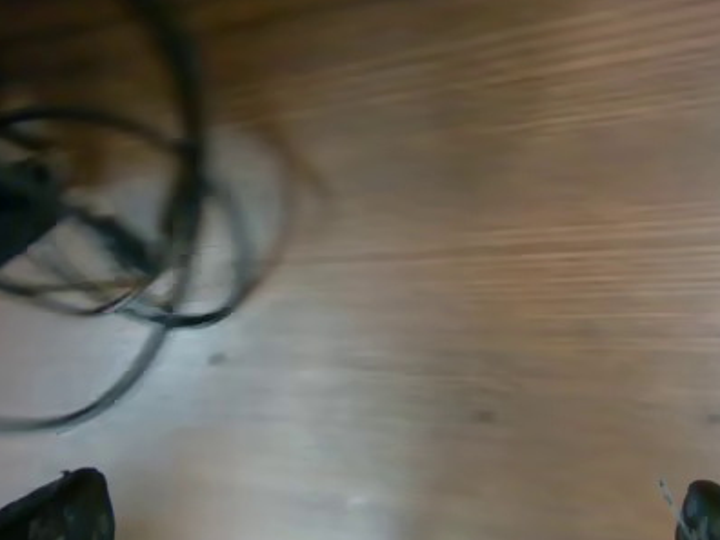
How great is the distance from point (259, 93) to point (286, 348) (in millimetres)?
88

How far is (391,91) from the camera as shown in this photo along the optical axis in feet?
0.503

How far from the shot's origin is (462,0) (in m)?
0.136

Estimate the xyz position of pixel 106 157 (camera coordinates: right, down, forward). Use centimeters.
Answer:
(-8.5, -3.8, 20.5)

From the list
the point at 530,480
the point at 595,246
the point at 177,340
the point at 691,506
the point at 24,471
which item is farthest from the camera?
the point at 24,471

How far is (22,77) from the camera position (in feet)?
0.670

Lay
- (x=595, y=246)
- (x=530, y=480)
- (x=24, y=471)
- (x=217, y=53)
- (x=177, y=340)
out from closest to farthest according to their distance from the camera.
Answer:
(x=595, y=246), (x=217, y=53), (x=530, y=480), (x=177, y=340), (x=24, y=471)

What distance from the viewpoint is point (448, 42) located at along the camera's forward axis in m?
0.142

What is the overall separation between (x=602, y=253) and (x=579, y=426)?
0.059 meters

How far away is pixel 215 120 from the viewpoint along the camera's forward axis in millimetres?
180

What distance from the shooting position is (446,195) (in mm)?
160

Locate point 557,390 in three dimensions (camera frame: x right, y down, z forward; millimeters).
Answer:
(59, 36, 173)

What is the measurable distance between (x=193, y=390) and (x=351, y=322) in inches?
3.49

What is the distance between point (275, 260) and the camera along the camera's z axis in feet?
0.641

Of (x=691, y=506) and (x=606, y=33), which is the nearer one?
(x=691, y=506)

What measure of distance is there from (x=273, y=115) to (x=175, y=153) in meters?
0.040

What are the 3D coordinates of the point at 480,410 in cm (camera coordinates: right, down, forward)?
(4.0, 4.6, 18.8)

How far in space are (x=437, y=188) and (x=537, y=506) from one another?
4.62 inches

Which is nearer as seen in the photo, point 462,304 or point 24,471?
point 462,304

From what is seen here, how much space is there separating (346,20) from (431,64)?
24 mm

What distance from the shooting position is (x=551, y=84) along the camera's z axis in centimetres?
13.6

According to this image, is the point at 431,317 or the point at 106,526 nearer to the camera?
the point at 106,526

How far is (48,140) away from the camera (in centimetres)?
21.3
